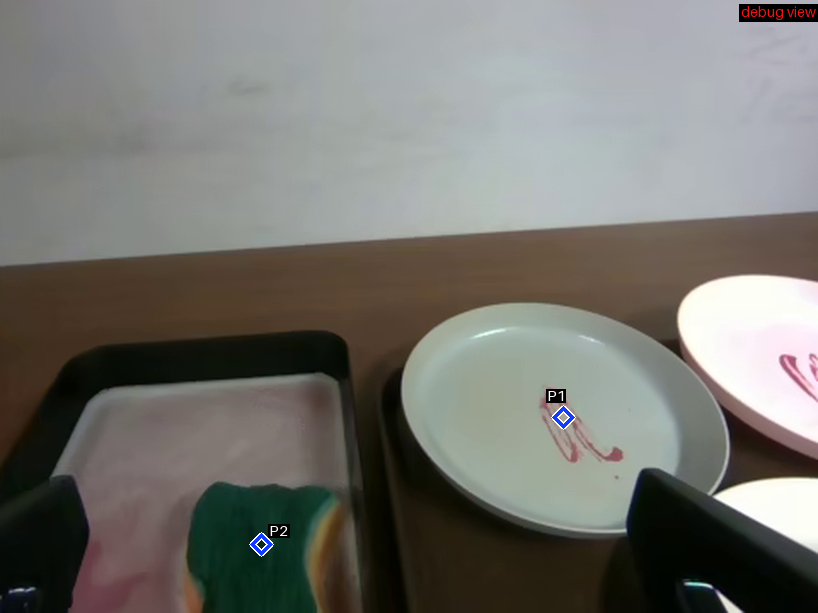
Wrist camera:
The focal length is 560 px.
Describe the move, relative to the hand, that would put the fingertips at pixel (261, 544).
Left 4.4 cm, down 13.1 cm, forward 10.4 cm
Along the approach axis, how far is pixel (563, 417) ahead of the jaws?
Approx. 20.8 cm
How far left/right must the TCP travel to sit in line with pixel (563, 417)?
Right 12.6 cm
